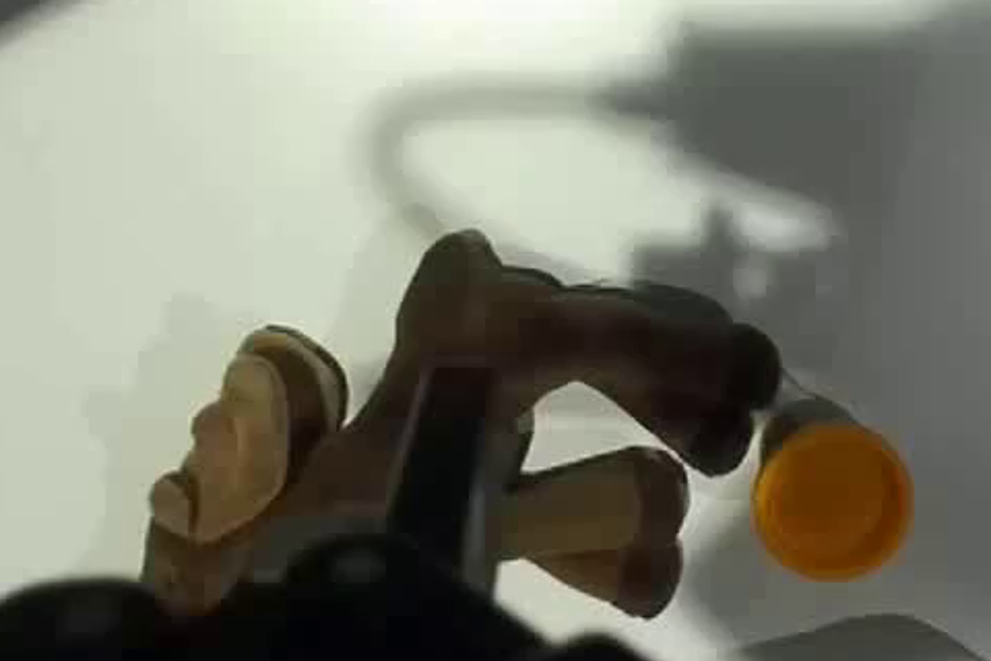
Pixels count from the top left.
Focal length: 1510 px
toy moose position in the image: (513, 331)
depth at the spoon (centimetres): No spoon in this image
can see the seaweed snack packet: 0
